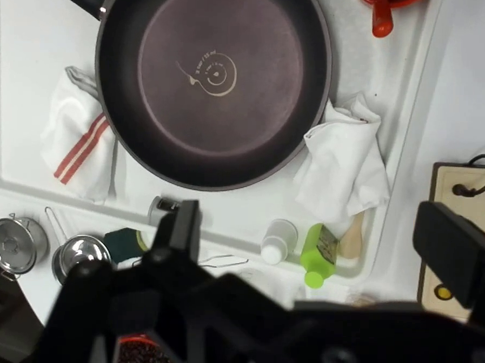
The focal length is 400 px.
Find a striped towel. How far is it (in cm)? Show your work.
Pixel: (77, 136)
Endpoints: (73, 193), (83, 72)
Apparent span = sqrt((83 - 73)^2 + (193 - 72)^2) = 121 px
Actual span: about 17.9 cm
Distance = focal length * actual span / apparent span = 400 * 17.9 / 121 = 59.2 cm
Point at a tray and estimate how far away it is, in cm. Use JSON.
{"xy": [37, 32], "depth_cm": 62.0}
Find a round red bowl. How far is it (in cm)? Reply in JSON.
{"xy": [402, 2], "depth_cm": 42.4}
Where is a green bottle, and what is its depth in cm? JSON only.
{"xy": [318, 256], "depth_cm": 48.7}
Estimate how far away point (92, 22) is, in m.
0.59
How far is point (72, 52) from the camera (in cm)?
61.1
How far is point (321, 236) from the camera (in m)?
0.53
